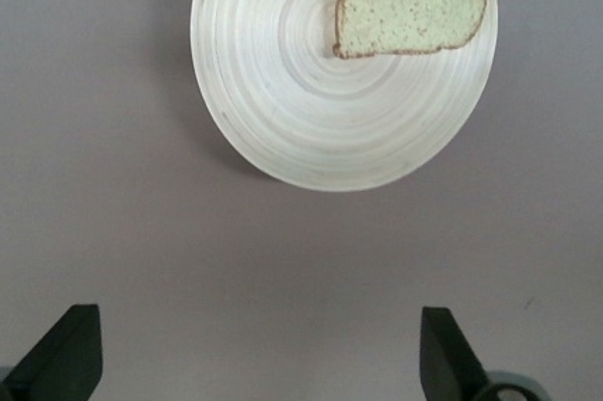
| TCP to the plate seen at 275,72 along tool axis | 37 cm |
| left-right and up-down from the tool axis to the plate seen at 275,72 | 1 cm left, then 9 cm up |
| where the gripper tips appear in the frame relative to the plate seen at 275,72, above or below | below |
